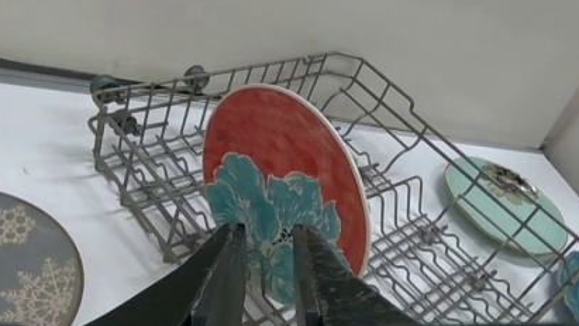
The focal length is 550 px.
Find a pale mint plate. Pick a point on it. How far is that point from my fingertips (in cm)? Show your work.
Where the fingertips would meet: at (266, 232), depth ~ 14.9 cm
Pale mint plate: at (499, 219), depth ~ 78.4 cm
Ahead = object depth - fingertip depth = 78.4 - 14.9 = 63.5 cm
Right of the fingertips ~ 30.7 cm
Down from the fingertips ~ 5.2 cm
Total distance = sqrt(ahead**2 + right**2 + down**2) = sqrt(63.5**2 + 30.7**2 + 5.2**2) = 70.7 cm
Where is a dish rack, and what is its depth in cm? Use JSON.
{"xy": [433, 266], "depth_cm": 66.9}
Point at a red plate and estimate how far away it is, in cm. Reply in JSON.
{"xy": [279, 170], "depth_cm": 48.1}
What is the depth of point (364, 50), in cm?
81.8
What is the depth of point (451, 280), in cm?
65.7
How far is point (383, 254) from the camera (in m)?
0.656
